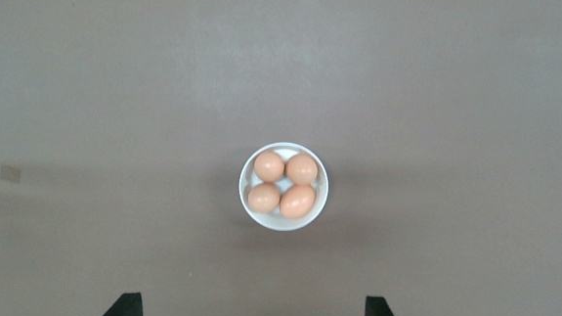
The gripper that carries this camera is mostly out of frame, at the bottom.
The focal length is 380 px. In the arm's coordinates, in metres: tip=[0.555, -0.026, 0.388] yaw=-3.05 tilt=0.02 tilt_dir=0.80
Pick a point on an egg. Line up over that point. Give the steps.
Egg: at (297, 201)
Spot straight below the gripper: (274, 178)
Gap right in the image ≈ 0.030 m
Gap up in the image ≈ -0.029 m
Image right, in the arm's axes = (cos(yaw), sin(yaw)) = (cos(-3.05), sin(-3.05)) = (-0.996, -0.091)
Image up, in the arm's axes = (-sin(yaw), cos(yaw)) = (0.091, -0.996)
Move = gap right × image right + gap up × image up = 0.030 × (-0.996, -0.091) + (-0.029) × (0.091, -0.996) = (-0.033, 0.026) m
Goal = tip + move = (0.555, -0.026) + (-0.033, 0.026) = (0.522, 0.000) m
Length of the move = √((-0.033)² + 0.026²) = 0.042 m
Lined up before moving (within 0.02 m)? 0.042 ≥ 0.02, so no
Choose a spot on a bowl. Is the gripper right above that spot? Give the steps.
Bowl: at (272, 220)
Spot straight below the gripper: (274, 178)
Gap right in the image ≈ -0.004 m
Gap up in the image ≈ -0.059 m
Image right, in the arm's axes = (cos(yaw), sin(yaw)) = (cos(-3.05), sin(-3.05)) = (-0.996, -0.091)
Image up, in the arm's axes = (-sin(yaw), cos(yaw)) = (0.091, -0.996)
Move = gap right × image right + gap up × image up = -0.004 × (-0.996, -0.091) + (-0.059) × (0.091, -0.996) = (-0.001, 0.059) m
Goal = tip + move = (0.555, -0.026) + (-0.001, 0.059) = (0.554, 0.033) m
Length of the move = √((-0.001)² + 0.059²) = 0.059 m
Lined up (within 0.02 m)? 0.059 ≥ 0.02, so no
